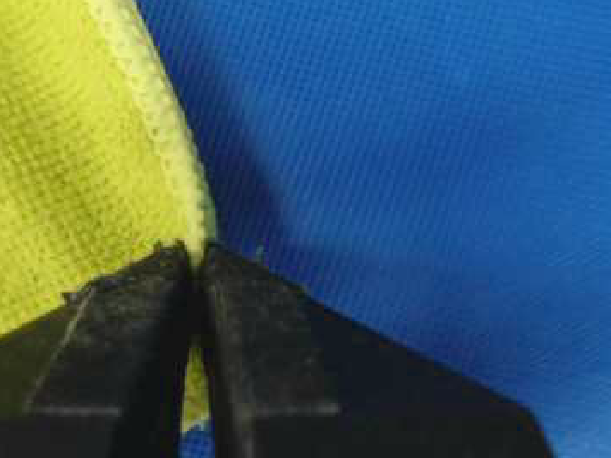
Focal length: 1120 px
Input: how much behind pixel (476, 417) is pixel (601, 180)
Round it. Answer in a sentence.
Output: The offset in depth of pixel (601, 180) relative to pixel (476, 417) is 10 cm.
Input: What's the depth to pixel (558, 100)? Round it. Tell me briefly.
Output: Pixel (558, 100) has a depth from the camera of 19 cm.
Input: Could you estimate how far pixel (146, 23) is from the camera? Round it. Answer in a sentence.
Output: The distance between the camera and pixel (146, 23) comes out to 18 cm.
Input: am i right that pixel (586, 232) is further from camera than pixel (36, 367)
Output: Yes
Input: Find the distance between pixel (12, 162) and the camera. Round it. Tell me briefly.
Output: The distance between the lens and pixel (12, 162) is 16 cm.
